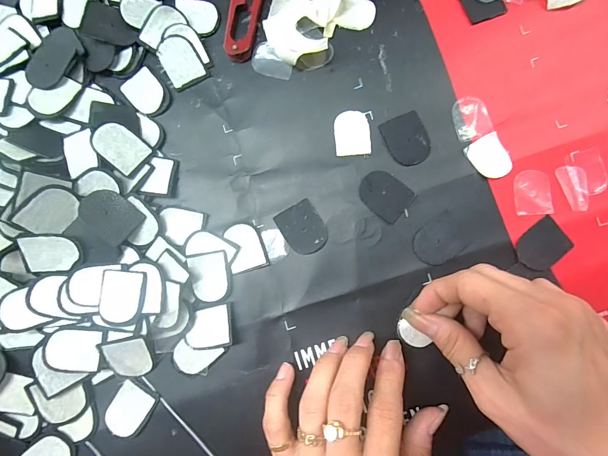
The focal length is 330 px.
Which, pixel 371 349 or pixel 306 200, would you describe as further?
pixel 306 200

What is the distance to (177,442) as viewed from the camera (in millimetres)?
215

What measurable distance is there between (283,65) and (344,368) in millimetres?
202

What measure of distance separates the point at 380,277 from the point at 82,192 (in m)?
0.20

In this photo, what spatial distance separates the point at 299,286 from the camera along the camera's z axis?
0.22 meters

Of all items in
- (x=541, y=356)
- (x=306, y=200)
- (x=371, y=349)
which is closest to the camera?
(x=541, y=356)

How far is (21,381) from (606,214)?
15.27 inches

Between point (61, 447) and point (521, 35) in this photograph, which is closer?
point (61, 447)

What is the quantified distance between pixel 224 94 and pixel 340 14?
9.9cm

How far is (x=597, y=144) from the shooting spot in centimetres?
22.6

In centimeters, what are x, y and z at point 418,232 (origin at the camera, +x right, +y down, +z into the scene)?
(7.7, 0.3, 22.5)

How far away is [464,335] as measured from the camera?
0.19m

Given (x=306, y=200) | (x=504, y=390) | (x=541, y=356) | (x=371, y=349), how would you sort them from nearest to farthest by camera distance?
(x=541, y=356), (x=504, y=390), (x=371, y=349), (x=306, y=200)

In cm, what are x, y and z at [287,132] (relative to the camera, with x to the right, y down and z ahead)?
(-1.2, -6.7, 23.2)

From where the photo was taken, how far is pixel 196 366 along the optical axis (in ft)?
0.71

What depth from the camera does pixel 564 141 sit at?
0.23 m

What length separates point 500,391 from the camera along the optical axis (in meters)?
0.17

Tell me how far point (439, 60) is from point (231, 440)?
0.29 meters

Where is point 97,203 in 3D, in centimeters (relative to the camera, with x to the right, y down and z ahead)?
(-13.1, -1.6, 21.1)

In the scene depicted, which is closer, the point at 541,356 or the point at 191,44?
the point at 541,356

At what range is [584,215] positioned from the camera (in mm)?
222

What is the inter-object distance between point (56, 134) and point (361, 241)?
214mm

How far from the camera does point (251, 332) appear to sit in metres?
0.22
